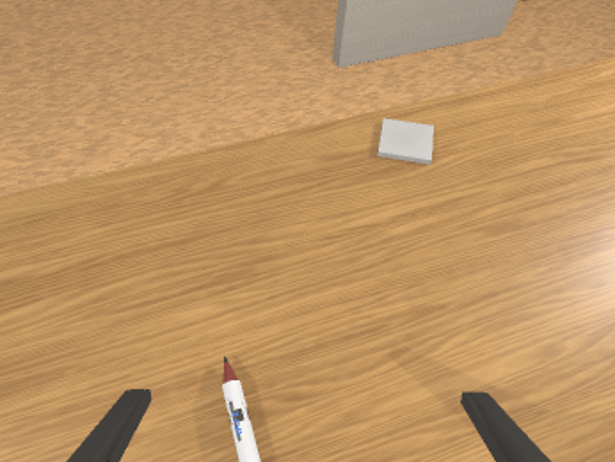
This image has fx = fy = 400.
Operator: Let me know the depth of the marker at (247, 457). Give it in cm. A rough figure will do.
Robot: It's 21 cm away.
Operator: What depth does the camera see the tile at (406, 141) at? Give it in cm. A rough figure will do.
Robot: About 38 cm.
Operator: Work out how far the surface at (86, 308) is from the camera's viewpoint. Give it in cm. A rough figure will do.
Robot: The depth is 27 cm.
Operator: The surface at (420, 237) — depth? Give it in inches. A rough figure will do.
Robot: Around 13 in.
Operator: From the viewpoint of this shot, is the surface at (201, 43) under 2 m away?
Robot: Yes.
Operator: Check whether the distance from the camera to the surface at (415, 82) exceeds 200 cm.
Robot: No.
